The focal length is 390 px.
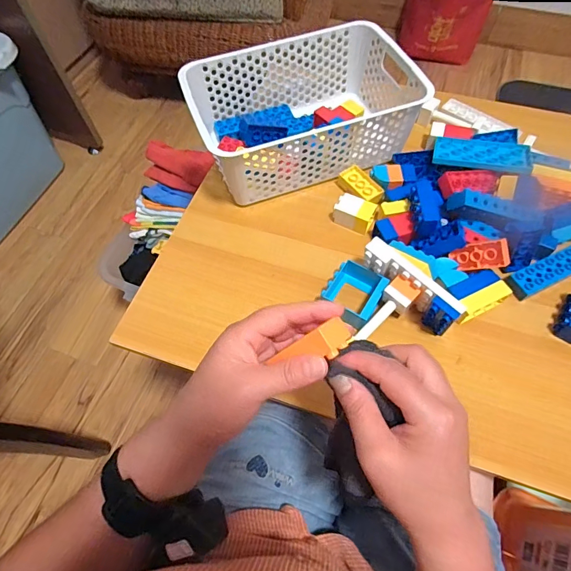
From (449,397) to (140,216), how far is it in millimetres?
748

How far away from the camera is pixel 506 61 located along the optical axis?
1.604 metres

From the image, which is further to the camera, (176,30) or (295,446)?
(176,30)

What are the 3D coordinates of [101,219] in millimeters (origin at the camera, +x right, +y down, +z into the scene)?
(-574, -205, 1204)

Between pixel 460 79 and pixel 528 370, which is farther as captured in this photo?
pixel 460 79

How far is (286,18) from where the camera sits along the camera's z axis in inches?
44.06

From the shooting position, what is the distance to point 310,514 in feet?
1.386

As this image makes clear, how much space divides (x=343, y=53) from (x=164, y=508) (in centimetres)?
66.2

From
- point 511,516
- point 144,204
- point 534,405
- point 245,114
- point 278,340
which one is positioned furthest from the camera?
point 144,204

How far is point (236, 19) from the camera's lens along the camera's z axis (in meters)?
1.130

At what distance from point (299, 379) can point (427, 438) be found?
0.089 m

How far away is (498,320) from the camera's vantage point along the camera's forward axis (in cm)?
47.3

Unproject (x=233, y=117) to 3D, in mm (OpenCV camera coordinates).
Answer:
(-86, -276, 632)

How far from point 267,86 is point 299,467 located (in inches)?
21.95

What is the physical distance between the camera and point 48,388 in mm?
948

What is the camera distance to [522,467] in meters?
0.409

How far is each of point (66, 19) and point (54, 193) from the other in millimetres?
830

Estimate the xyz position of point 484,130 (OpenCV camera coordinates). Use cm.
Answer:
(31.2, -24.3, 60.4)

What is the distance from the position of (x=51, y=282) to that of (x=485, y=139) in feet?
3.654

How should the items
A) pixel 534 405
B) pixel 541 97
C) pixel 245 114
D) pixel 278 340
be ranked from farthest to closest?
pixel 541 97
pixel 245 114
pixel 534 405
pixel 278 340

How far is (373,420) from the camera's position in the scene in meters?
0.260

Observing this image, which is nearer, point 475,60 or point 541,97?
point 541,97

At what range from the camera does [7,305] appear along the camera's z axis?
105.4 centimetres
